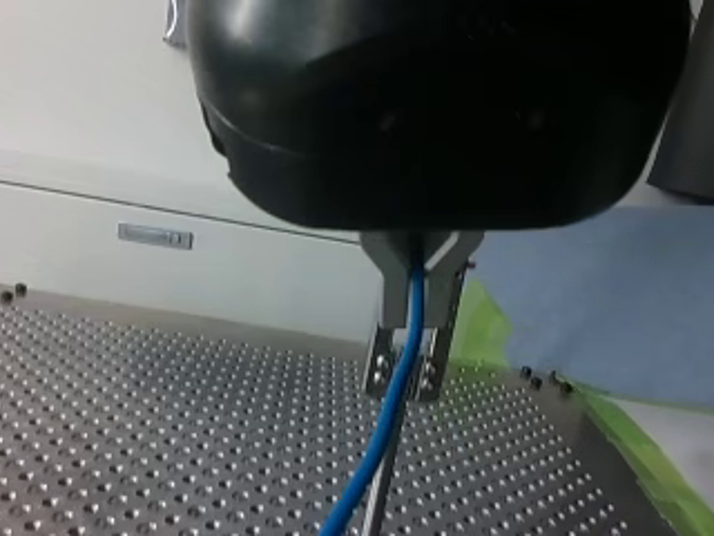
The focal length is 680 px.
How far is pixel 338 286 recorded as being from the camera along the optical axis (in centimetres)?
109.4

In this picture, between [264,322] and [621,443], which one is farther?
[264,322]

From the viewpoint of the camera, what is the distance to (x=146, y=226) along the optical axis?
1.091 metres

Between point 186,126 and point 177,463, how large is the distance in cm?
102.4

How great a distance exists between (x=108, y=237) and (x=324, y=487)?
2.677ft

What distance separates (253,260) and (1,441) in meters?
0.719

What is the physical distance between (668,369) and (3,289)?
744 millimetres

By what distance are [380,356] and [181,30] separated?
46.12 inches

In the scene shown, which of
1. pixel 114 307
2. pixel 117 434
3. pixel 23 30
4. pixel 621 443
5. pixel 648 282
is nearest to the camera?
pixel 117 434

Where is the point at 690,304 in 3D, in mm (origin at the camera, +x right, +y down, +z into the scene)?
(450, 50, 917)

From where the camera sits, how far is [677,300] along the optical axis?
0.927 m

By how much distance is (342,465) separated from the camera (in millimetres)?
422

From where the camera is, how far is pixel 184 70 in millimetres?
1298

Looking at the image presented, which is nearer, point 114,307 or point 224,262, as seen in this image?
point 114,307

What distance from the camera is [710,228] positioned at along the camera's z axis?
106.0 centimetres

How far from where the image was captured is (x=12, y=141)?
1.315 meters

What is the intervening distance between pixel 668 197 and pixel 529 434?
0.869m

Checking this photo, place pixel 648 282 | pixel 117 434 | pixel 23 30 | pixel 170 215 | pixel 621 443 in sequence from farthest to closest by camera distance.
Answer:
1. pixel 23 30
2. pixel 170 215
3. pixel 648 282
4. pixel 621 443
5. pixel 117 434

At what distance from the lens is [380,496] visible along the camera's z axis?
0.281 meters

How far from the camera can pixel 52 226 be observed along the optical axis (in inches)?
42.88

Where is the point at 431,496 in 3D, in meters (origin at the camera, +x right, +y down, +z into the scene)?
(0.046, 0.140, 0.411)

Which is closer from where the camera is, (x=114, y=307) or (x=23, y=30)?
(x=114, y=307)

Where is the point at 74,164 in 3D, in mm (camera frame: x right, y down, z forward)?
(-531, -195, 1288)
